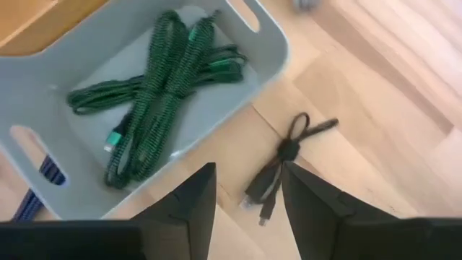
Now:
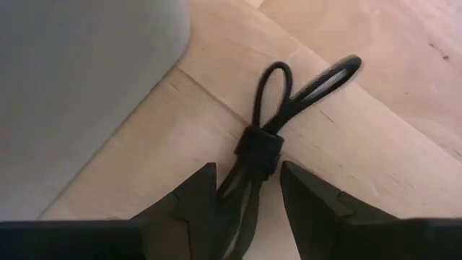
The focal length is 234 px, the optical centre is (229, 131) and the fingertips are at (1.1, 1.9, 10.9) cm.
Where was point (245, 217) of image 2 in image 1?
[278, 180]
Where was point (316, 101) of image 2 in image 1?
[317, 132]
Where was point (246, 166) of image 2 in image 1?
[282, 156]
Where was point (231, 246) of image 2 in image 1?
[268, 191]
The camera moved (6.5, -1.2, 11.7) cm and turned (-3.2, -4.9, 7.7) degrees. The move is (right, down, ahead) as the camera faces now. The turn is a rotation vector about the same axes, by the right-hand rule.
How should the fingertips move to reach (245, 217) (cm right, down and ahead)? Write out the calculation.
Match in image 1: (278, 180)
Lens distortion: small
Corrected for the turn = (278, 180) rotated by (3.2, 4.9, -7.7) degrees = (304, 159)
Shift in x = 304 − 245 = 59 px
Pixels from centre = 304 − 229 = 75 px
Depth = (focal length × move right − pixels from centre × move ahead) ÷ shift = (234 × 6.5 − 75 × 11.7) ÷ 59 = (1521 − 877.5) ÷ 59 = 643.5 ÷ 59 = 10.9 cm
Right of the camera = (x − centre x) × depth ÷ focal length = (245 − 229) × 10.9 ÷ 234 = 0.7 cm
Down from the camera = (y − centre y) × depth ÷ focal length = (217 − 131) × 10.9 ÷ 234 = 4.0 cm
Offset = (right, down, depth) − fingertips = (0.7, 4.0, 10.9) − (1.1, 1.9, 10.9) = (-0.4, 2.1, 0.0) cm
Between the fingers? no
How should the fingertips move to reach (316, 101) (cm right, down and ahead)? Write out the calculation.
Match in image 1: (317, 132)
Lens distortion: small, but the point shifts too little to triangulate reliably
Estimated depth ≈ 10.7 cm
Right of the camera = (x − centre x) × depth ÷ focal length = (316 − 229) × 10.7 ÷ 234 = 4.0 cm
Down from the camera = (y − centre y) × depth ÷ focal length = (101 − 131) × 10.7 ÷ 234 = -1.4 cm
Offset = (right, down, depth) − fingertips = (4.0, -1.4, 10.7) − (1.1, 1.9, 10.9) = (2.9, -3.3, -0.2) cm
Between the fingers? no
